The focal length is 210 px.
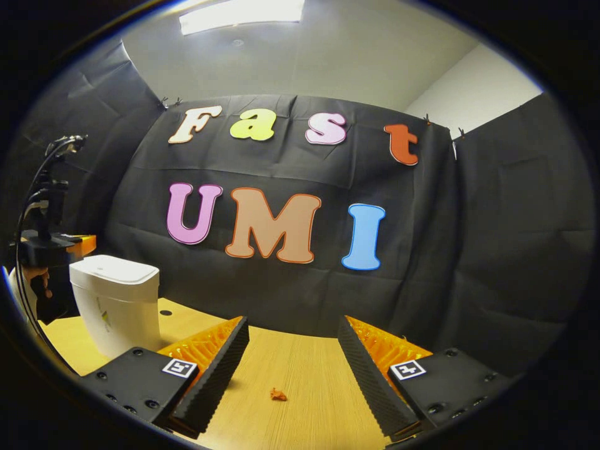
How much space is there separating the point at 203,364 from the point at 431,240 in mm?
973

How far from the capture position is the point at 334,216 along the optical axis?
82.6cm

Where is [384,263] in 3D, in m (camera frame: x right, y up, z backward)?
(0.348, -0.171, -0.783)

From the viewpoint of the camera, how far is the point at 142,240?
2.621ft

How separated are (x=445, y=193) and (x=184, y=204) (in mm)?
1271

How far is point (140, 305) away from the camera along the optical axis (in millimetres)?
301

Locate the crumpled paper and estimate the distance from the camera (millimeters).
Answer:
(277,394), 329 millimeters

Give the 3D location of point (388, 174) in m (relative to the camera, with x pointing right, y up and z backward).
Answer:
(0.412, 0.279, -0.877)

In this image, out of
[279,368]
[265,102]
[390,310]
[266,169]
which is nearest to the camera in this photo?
[279,368]

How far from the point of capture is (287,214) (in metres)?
0.821

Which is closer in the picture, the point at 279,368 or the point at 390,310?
the point at 279,368

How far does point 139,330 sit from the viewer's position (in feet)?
0.909

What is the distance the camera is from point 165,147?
3.188ft

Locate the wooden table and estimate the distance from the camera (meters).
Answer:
[310,375], 0.444 meters

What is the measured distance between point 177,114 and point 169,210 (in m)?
0.908

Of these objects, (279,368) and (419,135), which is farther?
(419,135)

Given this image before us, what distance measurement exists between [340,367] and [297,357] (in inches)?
6.02

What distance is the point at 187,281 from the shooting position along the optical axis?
77.7 centimetres

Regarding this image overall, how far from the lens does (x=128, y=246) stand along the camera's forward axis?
795mm

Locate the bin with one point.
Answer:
[114, 300]
